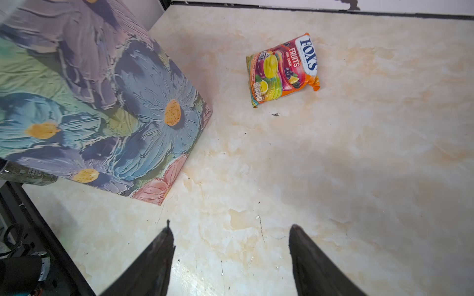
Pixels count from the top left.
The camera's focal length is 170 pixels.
the paper bag or the bright candy packet nearer to camera
Answer:
The paper bag
How far is the bright candy packet at (282, 69) away from the paper bag at (102, 102)?
Answer:
11.5 inches
will need to grip the bright candy packet, how wide is it
Answer:
5.1 inches
